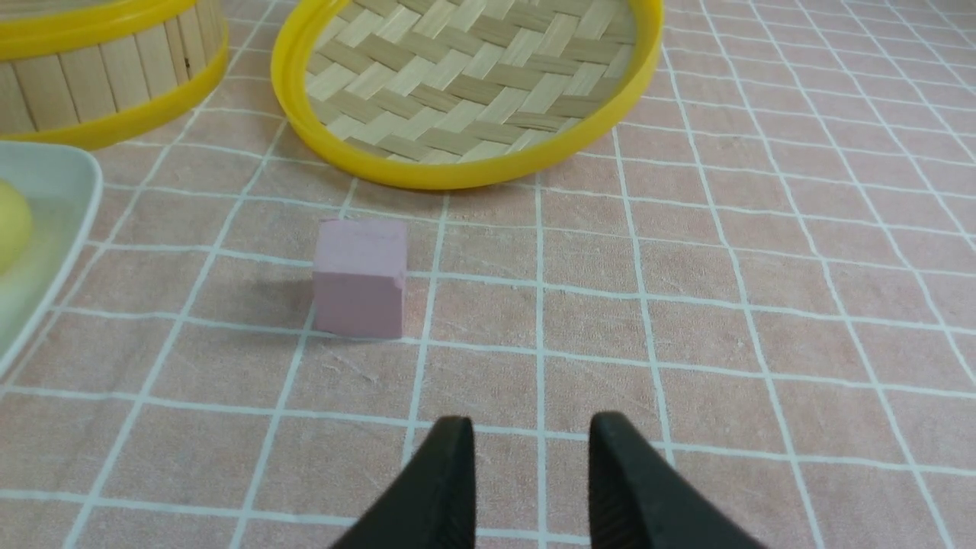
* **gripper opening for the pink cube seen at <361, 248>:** 3.4 cm
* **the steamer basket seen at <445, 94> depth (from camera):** 40.2 cm
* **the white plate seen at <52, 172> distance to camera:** 30.4 cm
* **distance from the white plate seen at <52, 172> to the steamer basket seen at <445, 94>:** 20.1 cm
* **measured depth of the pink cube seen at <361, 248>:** 26.6 cm
